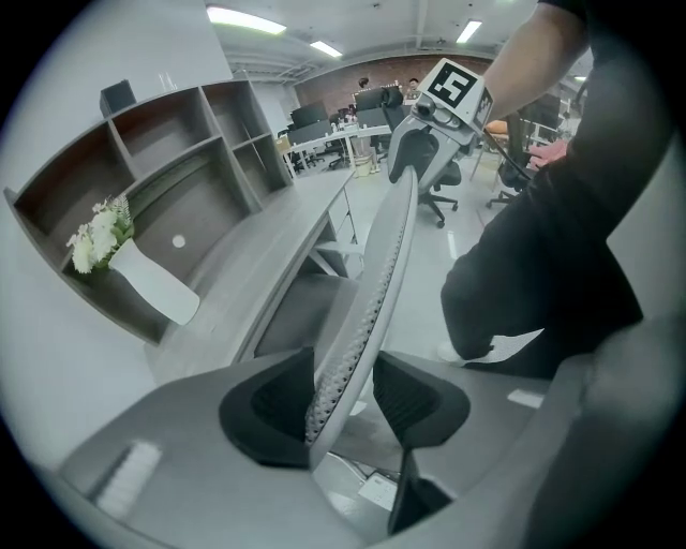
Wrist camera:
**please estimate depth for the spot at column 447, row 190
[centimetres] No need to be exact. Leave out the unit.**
179

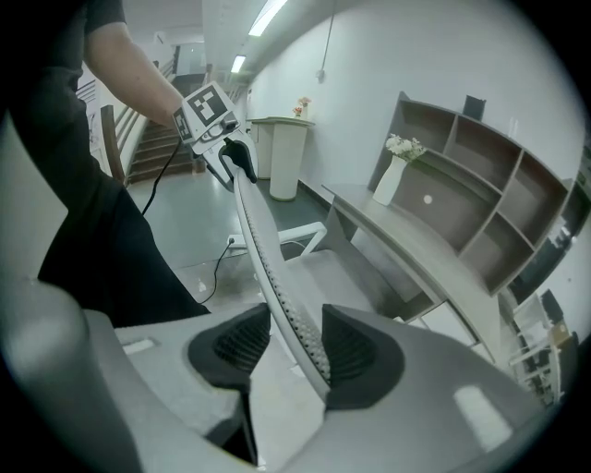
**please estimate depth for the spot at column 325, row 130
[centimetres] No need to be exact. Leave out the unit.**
119

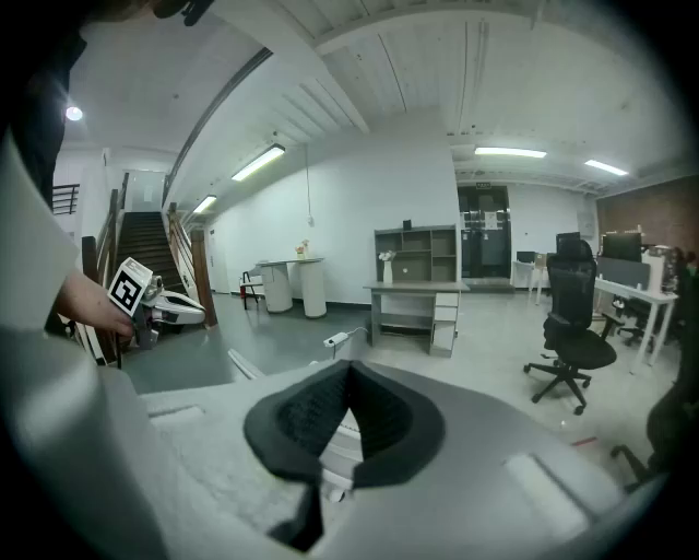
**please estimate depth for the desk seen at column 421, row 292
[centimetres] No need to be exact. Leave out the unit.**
151

